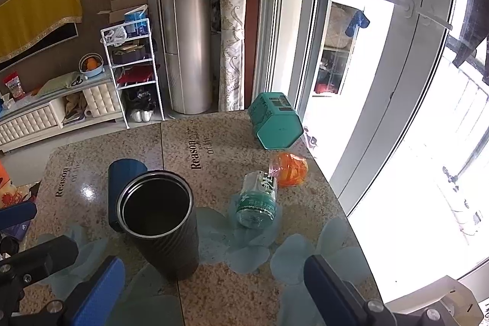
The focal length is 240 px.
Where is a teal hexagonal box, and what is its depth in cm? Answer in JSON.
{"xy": [275, 122], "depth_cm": 42.9}
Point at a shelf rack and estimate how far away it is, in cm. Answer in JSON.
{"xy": [133, 70], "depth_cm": 152.4}
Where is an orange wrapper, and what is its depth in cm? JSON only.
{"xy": [290, 169], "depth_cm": 38.4}
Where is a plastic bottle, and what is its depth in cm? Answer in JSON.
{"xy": [258, 198], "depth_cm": 34.2}
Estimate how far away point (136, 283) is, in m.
0.34
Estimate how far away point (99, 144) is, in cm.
50.6
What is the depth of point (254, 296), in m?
0.31
